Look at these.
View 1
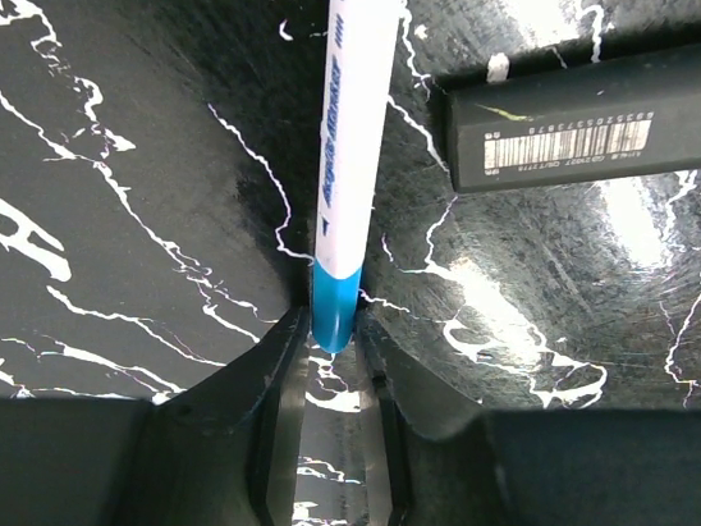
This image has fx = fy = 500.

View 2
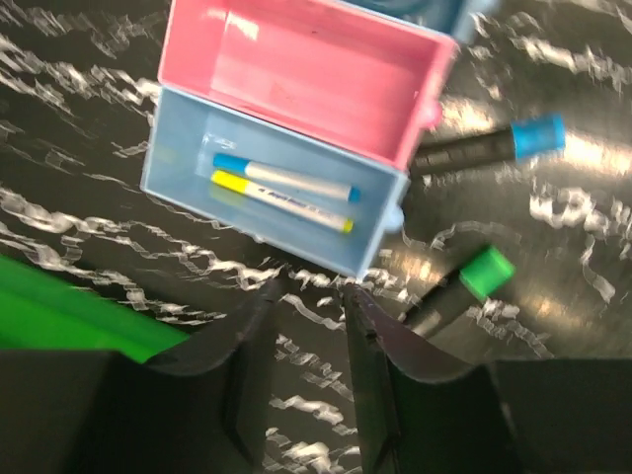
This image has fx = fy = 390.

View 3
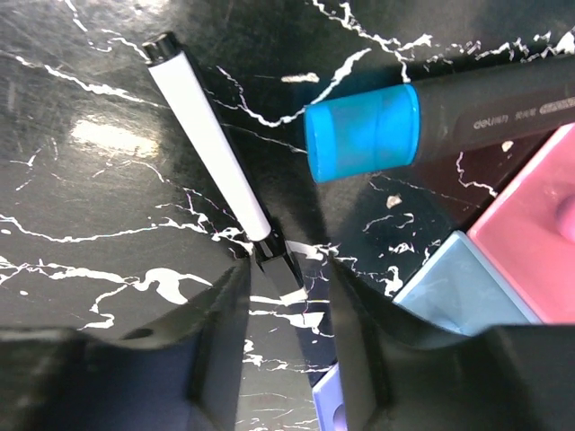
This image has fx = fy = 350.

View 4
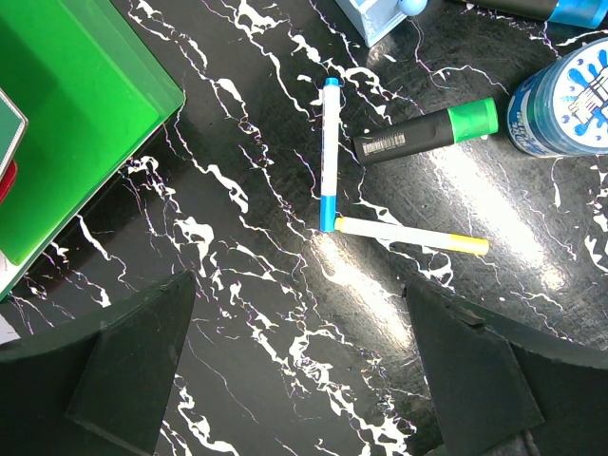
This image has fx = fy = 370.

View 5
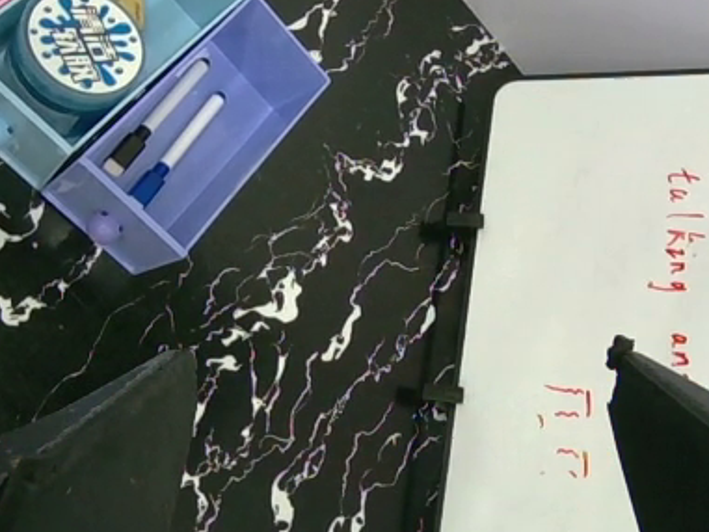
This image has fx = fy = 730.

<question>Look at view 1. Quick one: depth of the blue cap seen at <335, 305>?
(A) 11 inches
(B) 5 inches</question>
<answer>B</answer>
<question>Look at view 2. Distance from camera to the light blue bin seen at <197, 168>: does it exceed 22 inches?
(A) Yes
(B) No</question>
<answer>B</answer>
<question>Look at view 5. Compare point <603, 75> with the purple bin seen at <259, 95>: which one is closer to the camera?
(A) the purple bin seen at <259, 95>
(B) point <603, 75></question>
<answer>A</answer>
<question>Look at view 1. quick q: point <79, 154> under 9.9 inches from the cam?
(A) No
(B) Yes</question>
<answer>B</answer>
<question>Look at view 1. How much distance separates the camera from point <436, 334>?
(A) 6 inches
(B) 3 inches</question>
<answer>A</answer>
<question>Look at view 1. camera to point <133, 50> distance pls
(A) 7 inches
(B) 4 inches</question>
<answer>B</answer>
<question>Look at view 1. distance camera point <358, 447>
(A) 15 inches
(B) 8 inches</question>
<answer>B</answer>
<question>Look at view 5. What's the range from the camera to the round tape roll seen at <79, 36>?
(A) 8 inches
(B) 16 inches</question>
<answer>B</answer>
